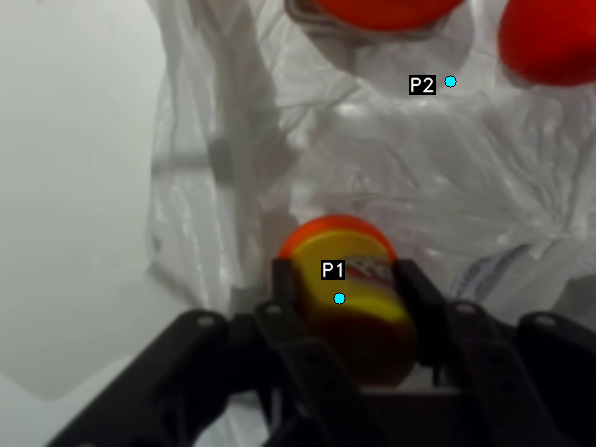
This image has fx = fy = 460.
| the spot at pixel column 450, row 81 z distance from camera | 19.2cm |
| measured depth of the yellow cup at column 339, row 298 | 13.8cm |
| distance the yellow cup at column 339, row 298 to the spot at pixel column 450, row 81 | 10.9cm |
